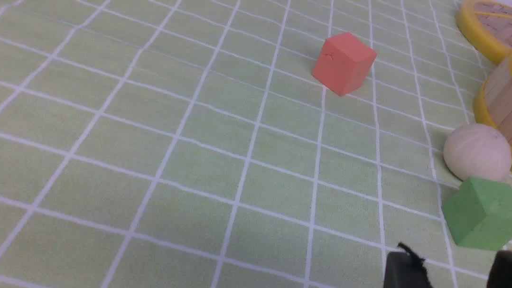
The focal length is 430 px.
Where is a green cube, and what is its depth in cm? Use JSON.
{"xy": [486, 217], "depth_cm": 26.9}
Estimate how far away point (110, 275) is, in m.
0.202
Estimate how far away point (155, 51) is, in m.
0.327
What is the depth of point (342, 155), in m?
0.316
